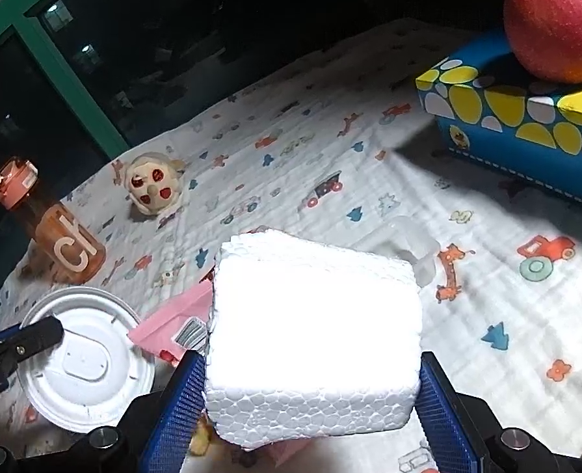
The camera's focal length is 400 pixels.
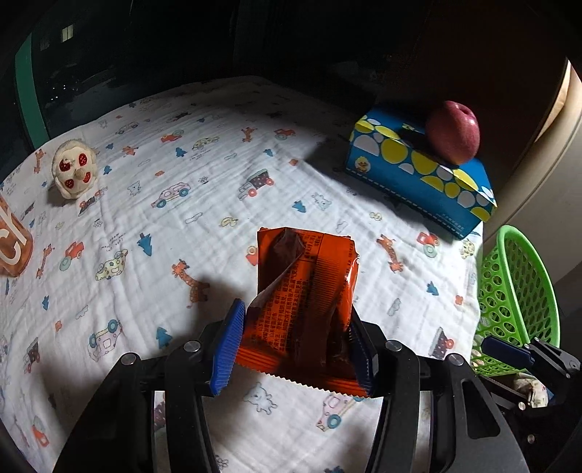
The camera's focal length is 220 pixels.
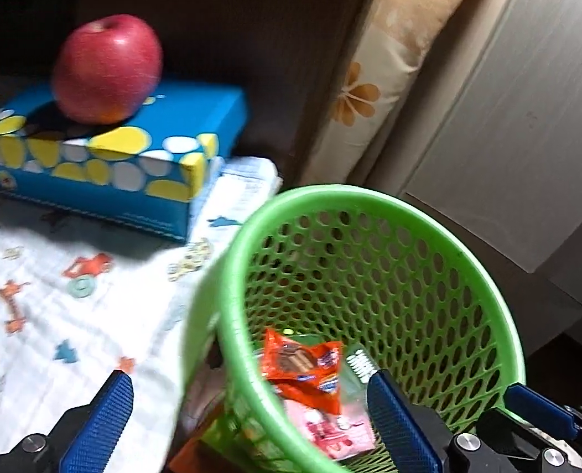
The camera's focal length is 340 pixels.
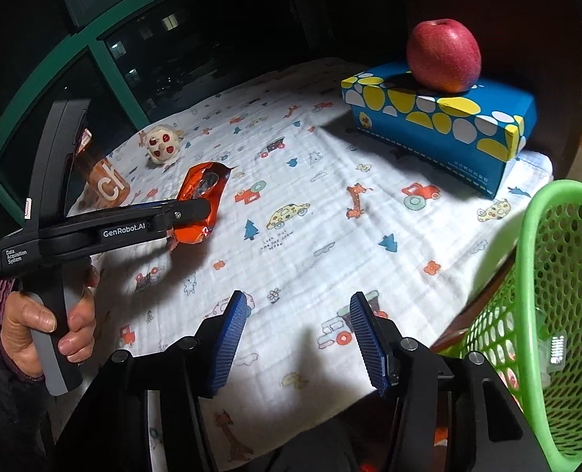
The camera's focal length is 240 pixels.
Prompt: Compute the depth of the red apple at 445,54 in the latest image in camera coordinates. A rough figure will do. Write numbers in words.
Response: Thirteen centimetres.

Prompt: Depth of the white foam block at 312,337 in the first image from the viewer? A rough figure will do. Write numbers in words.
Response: Ten centimetres.

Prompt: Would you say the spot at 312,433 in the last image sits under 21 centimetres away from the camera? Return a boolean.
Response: True

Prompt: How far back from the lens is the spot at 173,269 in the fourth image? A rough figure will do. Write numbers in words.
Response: Twenty-seven centimetres.

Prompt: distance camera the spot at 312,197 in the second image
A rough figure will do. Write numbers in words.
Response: Twenty-seven centimetres.

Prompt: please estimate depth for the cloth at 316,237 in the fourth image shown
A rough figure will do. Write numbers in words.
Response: Twenty-three centimetres.

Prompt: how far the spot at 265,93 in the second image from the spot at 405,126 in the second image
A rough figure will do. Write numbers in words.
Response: Thirty-seven centimetres.

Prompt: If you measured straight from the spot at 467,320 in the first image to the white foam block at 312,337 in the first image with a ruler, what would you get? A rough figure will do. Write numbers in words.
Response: Sixteen centimetres.

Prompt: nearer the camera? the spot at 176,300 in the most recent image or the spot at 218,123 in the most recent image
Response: The spot at 176,300 in the most recent image.

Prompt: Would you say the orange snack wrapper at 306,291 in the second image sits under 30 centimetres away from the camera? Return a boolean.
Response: True

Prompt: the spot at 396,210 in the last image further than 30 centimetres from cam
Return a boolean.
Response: False

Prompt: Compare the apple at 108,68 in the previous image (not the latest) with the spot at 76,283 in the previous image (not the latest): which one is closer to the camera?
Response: The apple at 108,68 in the previous image (not the latest).

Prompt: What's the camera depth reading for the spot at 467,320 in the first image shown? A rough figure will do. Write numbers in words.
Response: Twenty-two centimetres.

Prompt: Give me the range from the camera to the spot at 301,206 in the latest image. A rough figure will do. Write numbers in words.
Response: Twenty-six centimetres.

